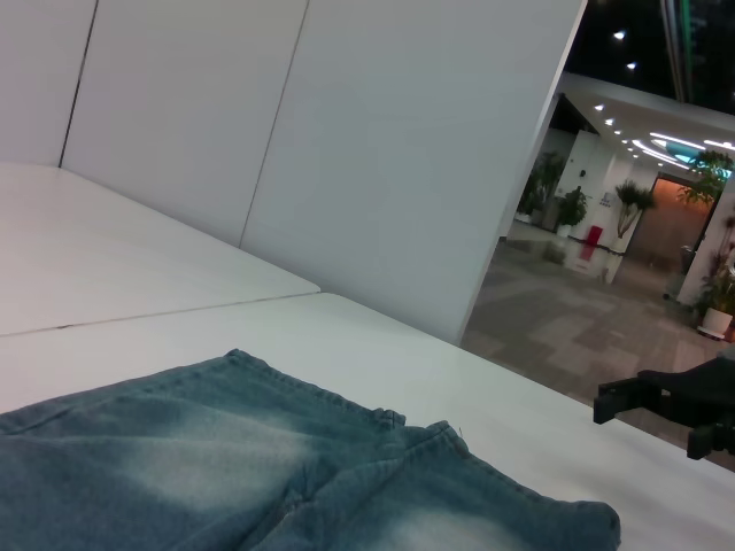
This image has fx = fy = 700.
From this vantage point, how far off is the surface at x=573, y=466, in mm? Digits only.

671

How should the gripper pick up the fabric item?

Pinch a raised edge or fold gently and lift slowly so it doesn't drag or bunch up.

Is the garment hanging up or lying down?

Lying down

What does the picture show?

A blue denim garment, apparently jeans, lies on a white table with a pale partition behind it, and an office-like hall with potted plants is visible to the right.

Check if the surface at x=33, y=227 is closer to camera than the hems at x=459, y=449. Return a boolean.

False

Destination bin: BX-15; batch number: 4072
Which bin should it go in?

It should go in bin BX-15.

